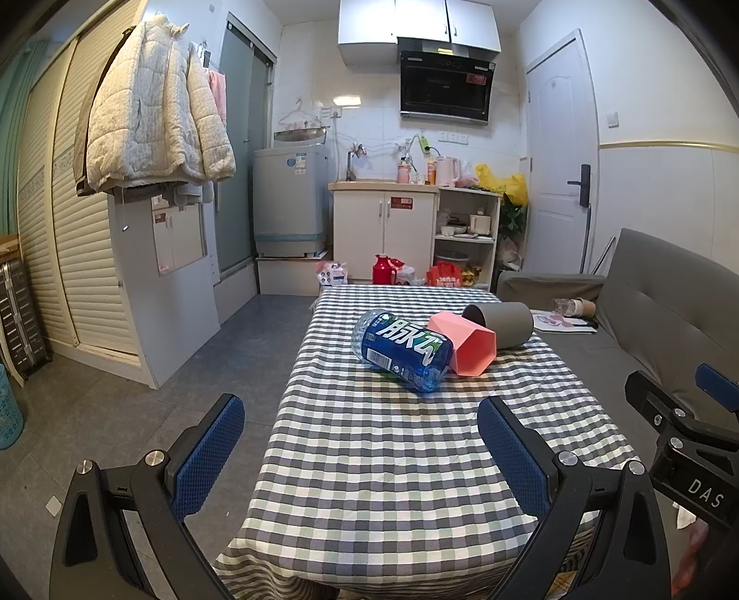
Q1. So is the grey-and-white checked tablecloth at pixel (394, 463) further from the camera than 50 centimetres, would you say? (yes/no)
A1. no

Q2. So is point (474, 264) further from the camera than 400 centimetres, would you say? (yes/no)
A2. no

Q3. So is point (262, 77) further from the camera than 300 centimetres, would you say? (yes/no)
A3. no

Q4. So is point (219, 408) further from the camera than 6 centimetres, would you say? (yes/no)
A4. yes

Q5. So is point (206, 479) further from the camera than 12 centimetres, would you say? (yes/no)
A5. no

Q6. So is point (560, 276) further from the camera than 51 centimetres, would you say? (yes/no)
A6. yes

